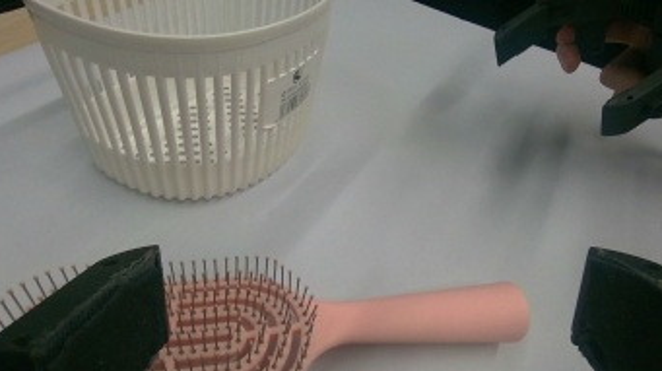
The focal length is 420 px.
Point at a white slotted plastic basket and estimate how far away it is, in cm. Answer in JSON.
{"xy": [187, 72], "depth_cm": 17.9}
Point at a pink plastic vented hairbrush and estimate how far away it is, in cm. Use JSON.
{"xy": [253, 331], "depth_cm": 18.6}
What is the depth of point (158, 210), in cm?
24.0
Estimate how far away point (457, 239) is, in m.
0.261
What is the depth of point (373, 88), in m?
0.366
